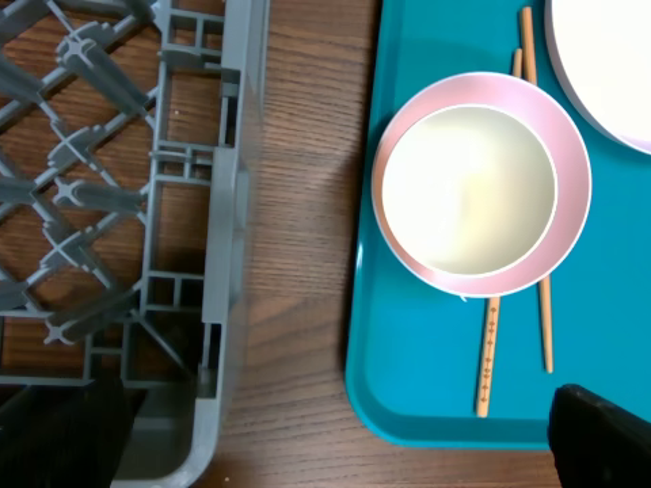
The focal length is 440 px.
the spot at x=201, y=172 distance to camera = 249mm
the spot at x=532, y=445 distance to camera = 280mm
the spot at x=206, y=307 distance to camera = 163mm
